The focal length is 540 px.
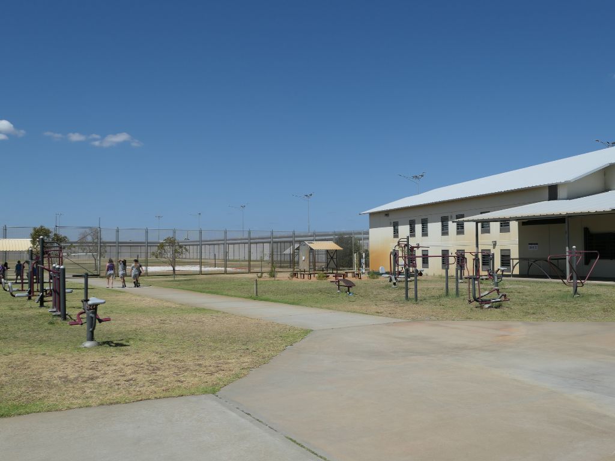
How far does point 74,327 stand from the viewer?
496 inches

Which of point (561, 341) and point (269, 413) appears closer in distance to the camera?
point (269, 413)

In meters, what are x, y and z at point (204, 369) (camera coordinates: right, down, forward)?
(-1.54, 2.07, 8.09)

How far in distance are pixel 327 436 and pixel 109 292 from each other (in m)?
21.5

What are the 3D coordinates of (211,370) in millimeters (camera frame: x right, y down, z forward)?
(-1423, 2074, 8055)

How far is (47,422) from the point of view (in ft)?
18.2

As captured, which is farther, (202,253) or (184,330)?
(202,253)

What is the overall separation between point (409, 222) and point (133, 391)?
3765 centimetres

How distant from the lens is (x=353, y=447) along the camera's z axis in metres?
4.86

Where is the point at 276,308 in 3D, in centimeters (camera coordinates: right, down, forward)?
(-95, 241, 1669)

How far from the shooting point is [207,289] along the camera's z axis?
26.2 meters

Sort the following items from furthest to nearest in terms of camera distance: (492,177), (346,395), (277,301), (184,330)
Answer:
1. (492,177)
2. (277,301)
3. (184,330)
4. (346,395)

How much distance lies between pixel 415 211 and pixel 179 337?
109 feet

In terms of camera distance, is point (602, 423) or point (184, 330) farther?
point (184, 330)

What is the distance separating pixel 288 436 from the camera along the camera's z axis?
5.12 metres

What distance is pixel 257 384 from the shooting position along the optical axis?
282 inches

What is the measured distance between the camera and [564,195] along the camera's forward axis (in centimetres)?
2977

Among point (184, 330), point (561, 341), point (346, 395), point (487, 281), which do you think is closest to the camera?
point (346, 395)

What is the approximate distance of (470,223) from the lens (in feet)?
119

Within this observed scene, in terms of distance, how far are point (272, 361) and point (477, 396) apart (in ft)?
11.3

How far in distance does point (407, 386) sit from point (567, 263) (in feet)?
64.8

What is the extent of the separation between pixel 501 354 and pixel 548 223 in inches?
975

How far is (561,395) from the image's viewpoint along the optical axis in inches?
255
